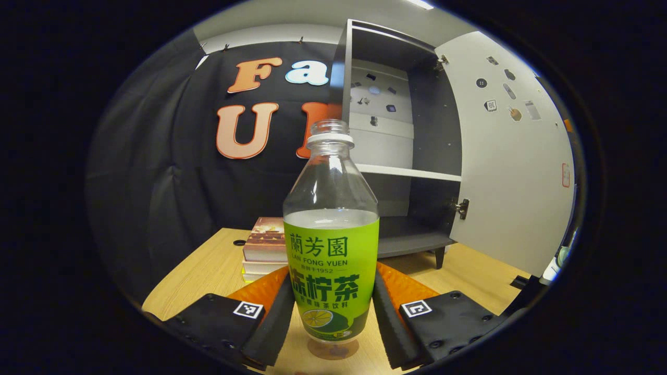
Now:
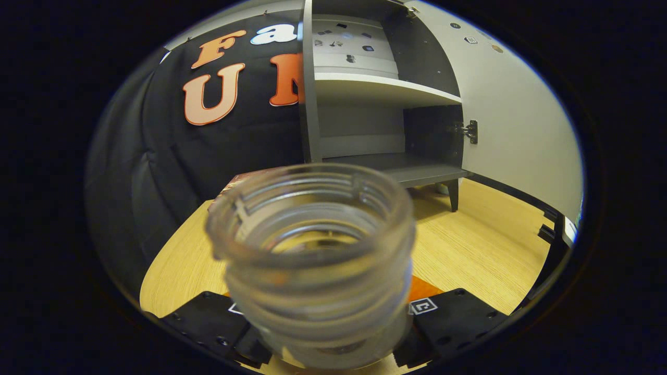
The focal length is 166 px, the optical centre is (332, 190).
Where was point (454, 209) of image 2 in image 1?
[439, 267]
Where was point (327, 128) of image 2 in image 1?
hidden
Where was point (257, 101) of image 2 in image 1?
[285, 149]
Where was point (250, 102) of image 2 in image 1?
[278, 149]
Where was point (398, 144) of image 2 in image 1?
[402, 209]
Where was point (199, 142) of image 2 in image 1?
[226, 173]
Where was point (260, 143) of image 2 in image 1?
[282, 189]
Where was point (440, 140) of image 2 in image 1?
[437, 210]
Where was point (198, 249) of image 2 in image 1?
[218, 274]
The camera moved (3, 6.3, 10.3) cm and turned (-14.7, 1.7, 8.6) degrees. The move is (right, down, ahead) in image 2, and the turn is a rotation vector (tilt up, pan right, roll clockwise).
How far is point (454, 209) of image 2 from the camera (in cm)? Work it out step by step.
Same point in image 1: (439, 267)
Lens distortion: too large to triangulate
Estimated depth: about 37.0 cm
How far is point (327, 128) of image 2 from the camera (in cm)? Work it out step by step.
Same point in image 1: hidden, so can't triangulate
Estimated depth: about 47.0 cm
